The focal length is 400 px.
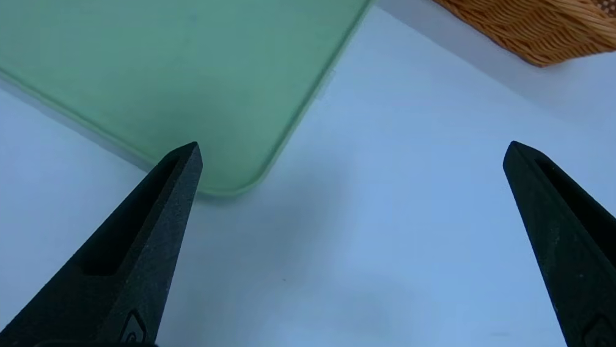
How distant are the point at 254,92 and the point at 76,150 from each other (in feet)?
0.398

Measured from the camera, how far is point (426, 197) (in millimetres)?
293

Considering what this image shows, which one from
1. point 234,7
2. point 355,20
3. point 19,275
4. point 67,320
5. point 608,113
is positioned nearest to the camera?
point 67,320

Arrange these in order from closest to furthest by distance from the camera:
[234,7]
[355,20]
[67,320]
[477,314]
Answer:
[67,320] → [477,314] → [234,7] → [355,20]

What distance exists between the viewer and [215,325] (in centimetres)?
23.4

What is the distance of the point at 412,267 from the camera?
272 mm

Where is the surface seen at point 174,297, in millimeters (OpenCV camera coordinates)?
(-78, 73, 234)

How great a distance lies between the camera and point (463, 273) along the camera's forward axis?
27.9cm

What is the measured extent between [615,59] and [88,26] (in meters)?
0.482

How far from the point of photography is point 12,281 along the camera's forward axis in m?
0.220

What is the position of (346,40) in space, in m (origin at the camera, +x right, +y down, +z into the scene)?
(0.031, -0.107, 0.317)

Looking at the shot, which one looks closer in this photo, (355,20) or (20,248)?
(20,248)

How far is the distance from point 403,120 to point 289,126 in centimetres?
9.3

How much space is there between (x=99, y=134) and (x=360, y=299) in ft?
0.652

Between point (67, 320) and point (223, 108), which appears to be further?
point (223, 108)

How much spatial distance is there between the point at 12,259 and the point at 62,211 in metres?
0.035

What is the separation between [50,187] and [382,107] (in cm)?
23.3

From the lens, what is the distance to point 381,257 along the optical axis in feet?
0.886

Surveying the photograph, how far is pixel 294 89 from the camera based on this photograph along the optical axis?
295 mm

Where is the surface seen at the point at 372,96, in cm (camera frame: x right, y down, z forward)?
(5.1, -6.1, 31.2)

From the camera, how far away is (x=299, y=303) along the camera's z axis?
9.79 inches

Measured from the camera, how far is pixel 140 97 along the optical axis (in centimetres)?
26.7
